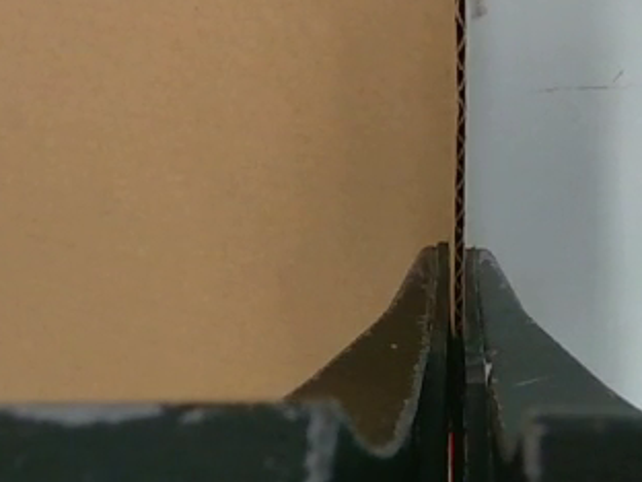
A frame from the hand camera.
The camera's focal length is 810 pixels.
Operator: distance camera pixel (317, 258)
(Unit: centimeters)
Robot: 17.5 cm.
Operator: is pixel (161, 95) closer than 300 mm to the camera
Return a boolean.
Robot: True
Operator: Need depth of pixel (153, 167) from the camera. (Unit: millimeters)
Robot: 189 mm.
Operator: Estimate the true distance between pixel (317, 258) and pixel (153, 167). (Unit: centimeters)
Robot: 4.4 cm.
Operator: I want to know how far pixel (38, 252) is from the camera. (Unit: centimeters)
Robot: 21.8 cm.
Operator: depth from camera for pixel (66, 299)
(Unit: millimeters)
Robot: 217 mm.
